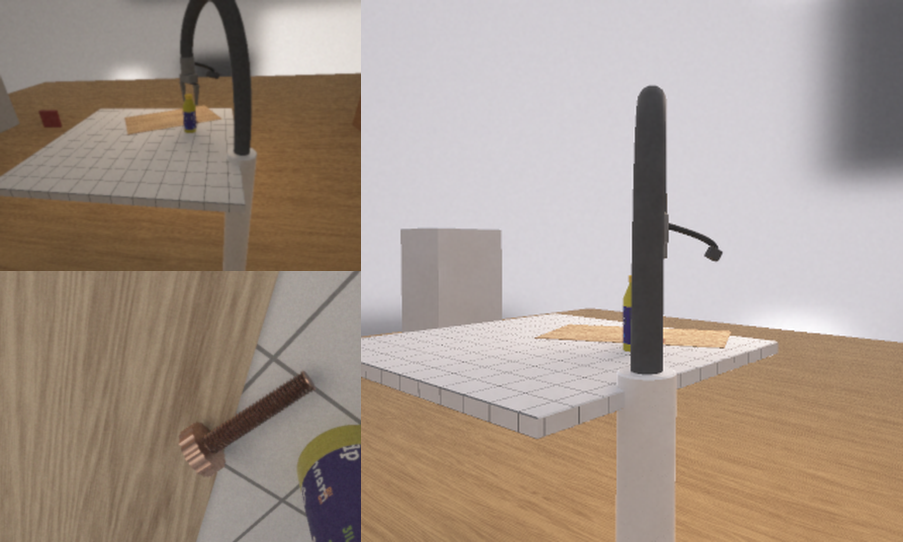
Tell me the distance from the camera to the bolt at (210, 444). -> 207mm
Say how far the spot at pixel (173, 537) is from the bolt at (210, 444). -> 80mm
Tell me how far into the scene the spot at pixel (25, 296) sits, measured from the camera. -> 190mm
What depth would a depth sensor at the camera report for the spot at pixel (231, 492)? -> 246mm
How far into the scene is the spot at pixel (242, 492), counting from the camera? -> 245mm
Am I right that the spot at pixel (271, 513) is closer to the camera than the spot at pixel (126, 376), or not? -> no
What's the straight distance from the spot at pixel (231, 492) over to the spot at pixel (191, 478)? -> 23mm
